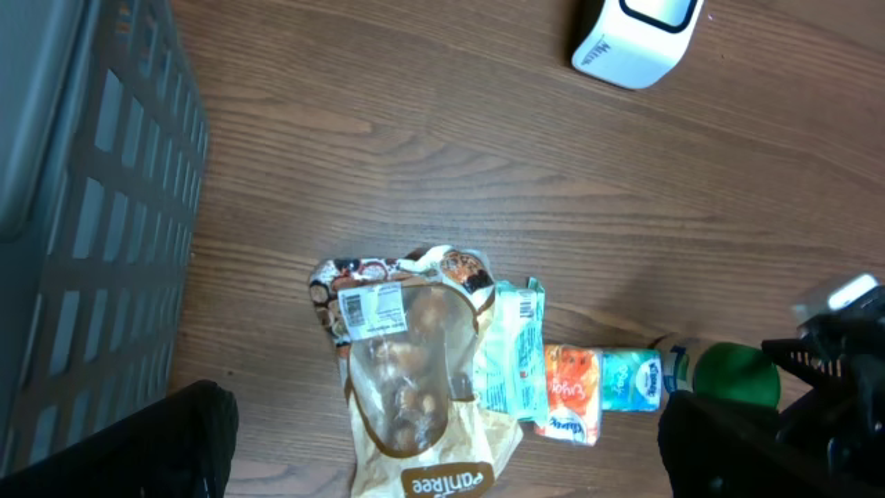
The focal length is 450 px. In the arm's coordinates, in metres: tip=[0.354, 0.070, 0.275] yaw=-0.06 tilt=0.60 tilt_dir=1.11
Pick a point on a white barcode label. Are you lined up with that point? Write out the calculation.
White barcode label: pixel (374, 313)
Where the gripper would land, going straight down: (354, 324)
Offset right in the image ≈ 0.013 m
Offset up in the image ≈ 0.009 m
Image right, in the arm's axes = (cos(yaw), sin(yaw)) = (cos(-0.06), sin(-0.06)) = (0.998, -0.060)
Image up, in the arm's axes = (-sin(yaw), cos(yaw)) = (0.060, 0.998)
Move = offset right · image right + offset up · image up = 0.013 · (0.998, -0.060) + 0.009 · (0.060, 0.998) = (0.014, 0.008) m
New position = tip + move = (0.354, 0.070) + (0.014, 0.008) = (0.368, 0.078) m
Length of the move = √(0.014² + 0.008²) = 0.016 m
Lined up (within 0.02 m)? 0.016 < 0.02, so yes
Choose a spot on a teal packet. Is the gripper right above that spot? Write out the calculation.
Teal packet: pixel (631, 365)
Where the gripper would land, going straight down: (354, 324)
Offset right in the image ≈ 0.243 m
Offset up in the image ≈ -0.040 m
Image right, in the arm's axes = (cos(yaw), sin(yaw)) = (cos(-0.06), sin(-0.06)) = (0.998, -0.060)
Image up, in the arm's axes = (-sin(yaw), cos(yaw)) = (0.060, 0.998)
Move = offset right · image right + offset up · image up = 0.243 · (0.998, -0.060) + (-0.040) · (0.060, 0.998) = (0.240, -0.055) m
New position = tip + move = (0.354, 0.070) + (0.240, -0.055) = (0.594, 0.015) m
Length of the move = √(0.240² + (-0.055)²) = 0.246 m
Lined up (within 0.02 m)? 0.246 ≥ 0.02, so no
